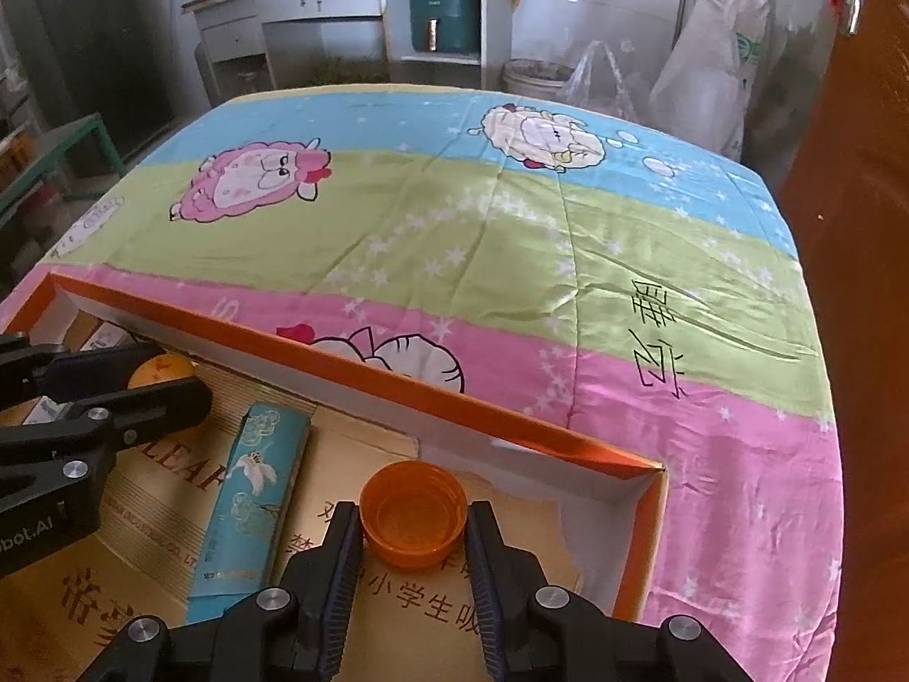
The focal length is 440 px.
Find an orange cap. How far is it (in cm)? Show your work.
Location: (415, 506)
Edges: (398, 566), (424, 462)
Apparent span = √((424 − 398)² + (566 − 462)²) = 107 px
Physical span ≈ 3.0 cm
Distance = focal length × physical span ÷ apparent span = 440 × 3.0 ÷ 107 = 12.3 cm
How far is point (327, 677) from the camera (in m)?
0.063
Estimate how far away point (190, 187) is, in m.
0.257
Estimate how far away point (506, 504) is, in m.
0.128
